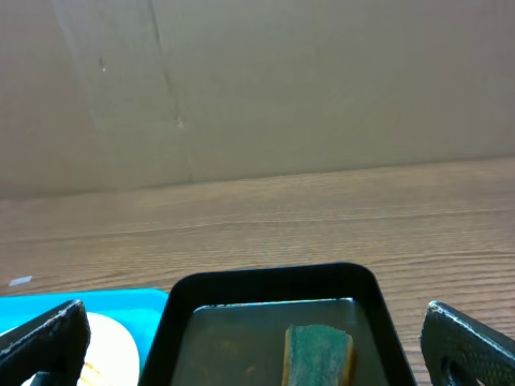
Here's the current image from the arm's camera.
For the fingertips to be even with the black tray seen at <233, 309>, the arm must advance 19 centimeters.
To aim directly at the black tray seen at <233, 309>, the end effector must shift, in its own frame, down.
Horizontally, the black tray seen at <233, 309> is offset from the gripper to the left.
